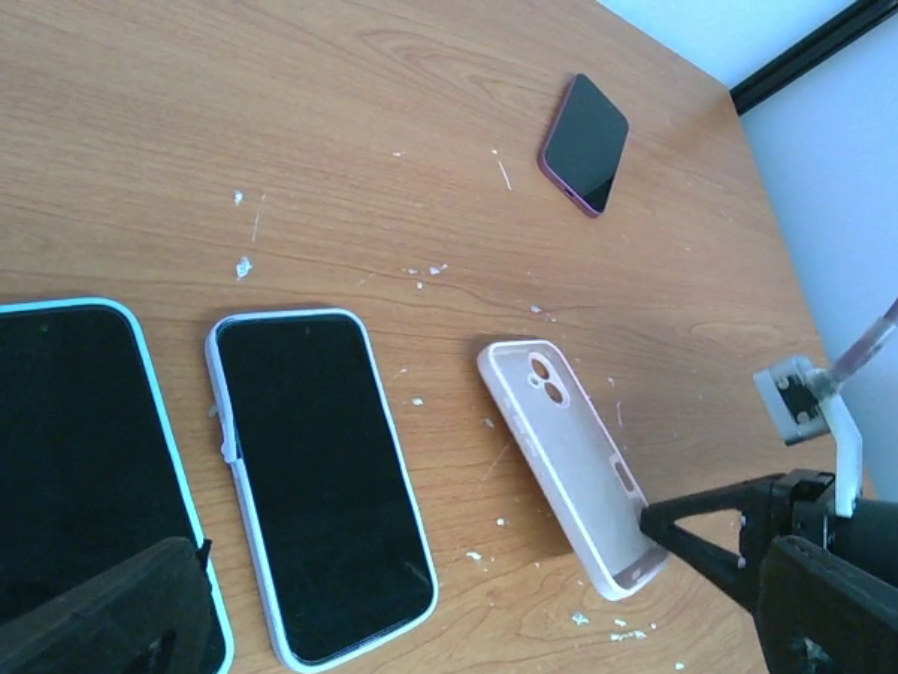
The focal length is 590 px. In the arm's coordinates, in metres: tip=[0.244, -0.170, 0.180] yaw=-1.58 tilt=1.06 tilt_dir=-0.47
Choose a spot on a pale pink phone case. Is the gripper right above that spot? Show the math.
Pale pink phone case: pixel (592, 492)
Where the gripper would land: (195, 615)
Gap right in the image ≈ 0.194 m
Gap up in the image ≈ 0.071 m
Image right, in the arm's axes = (cos(yaw), sin(yaw)) = (cos(-1.58), sin(-1.58)) = (-0.009, -1.000)
Image up, in the arm's axes = (-sin(yaw), cos(yaw)) = (1.000, -0.009)
Move = gap right × image right + gap up × image up = 0.194 × (-0.009, -1.000) + 0.071 × (1.000, -0.009) = (0.069, -0.195) m
Target = tip + move = (0.244, -0.170) + (0.069, -0.195) = (0.313, -0.365) m
Distance to move = √(0.069² + (-0.195)²) = 0.207 m
Lined up (within 0.02 m)? 0.207 ≥ 0.02, so no
